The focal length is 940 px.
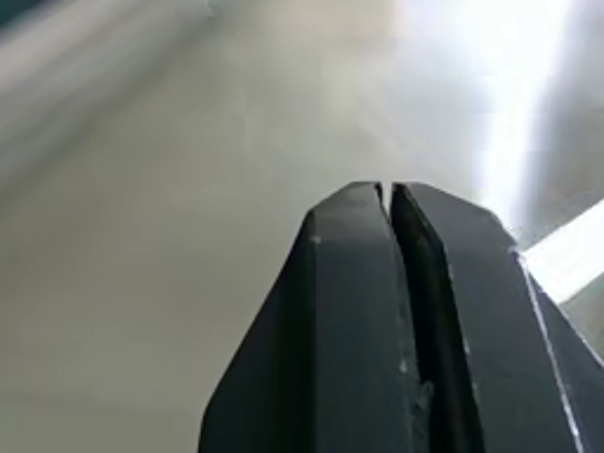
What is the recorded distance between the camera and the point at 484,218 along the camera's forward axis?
8.1 centimetres

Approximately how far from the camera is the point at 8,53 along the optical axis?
0.263 m

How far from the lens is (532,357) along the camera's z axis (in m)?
0.067

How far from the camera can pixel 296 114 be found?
28.5 cm

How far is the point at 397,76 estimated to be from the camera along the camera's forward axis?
12.32 inches

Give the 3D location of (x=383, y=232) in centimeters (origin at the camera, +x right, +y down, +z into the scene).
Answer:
(0.7, 0.0, 8.0)

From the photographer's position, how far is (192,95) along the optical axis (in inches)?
10.98

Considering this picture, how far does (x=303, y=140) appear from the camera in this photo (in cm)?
27.5

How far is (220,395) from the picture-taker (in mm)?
72

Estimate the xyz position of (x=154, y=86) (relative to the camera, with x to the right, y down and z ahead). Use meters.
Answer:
(-0.044, -0.042, 0.277)

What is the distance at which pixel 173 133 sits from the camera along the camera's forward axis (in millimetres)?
262
